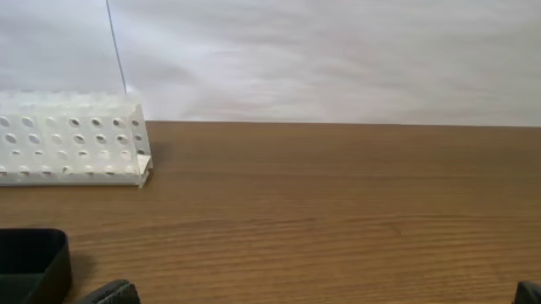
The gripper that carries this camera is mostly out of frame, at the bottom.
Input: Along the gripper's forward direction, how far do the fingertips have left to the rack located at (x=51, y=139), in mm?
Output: 280 millimeters
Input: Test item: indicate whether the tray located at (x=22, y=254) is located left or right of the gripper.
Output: left
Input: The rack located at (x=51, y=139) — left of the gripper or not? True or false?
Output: true
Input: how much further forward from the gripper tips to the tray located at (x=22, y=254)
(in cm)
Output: 14.2 centimeters
